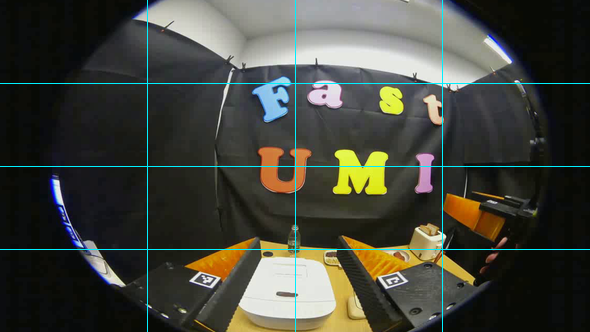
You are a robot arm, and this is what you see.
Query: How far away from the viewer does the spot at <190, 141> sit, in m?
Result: 0.779 metres
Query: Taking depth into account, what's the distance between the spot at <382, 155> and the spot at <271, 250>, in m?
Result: 0.886 metres
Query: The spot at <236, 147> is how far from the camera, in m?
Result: 1.006 metres
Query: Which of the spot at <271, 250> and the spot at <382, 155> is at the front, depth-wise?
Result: The spot at <271, 250>
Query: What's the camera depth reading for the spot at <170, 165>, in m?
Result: 0.661 metres
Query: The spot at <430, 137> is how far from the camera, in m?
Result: 0.825 metres
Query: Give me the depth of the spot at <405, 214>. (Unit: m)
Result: 0.855 metres
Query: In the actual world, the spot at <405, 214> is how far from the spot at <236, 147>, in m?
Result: 1.187 metres
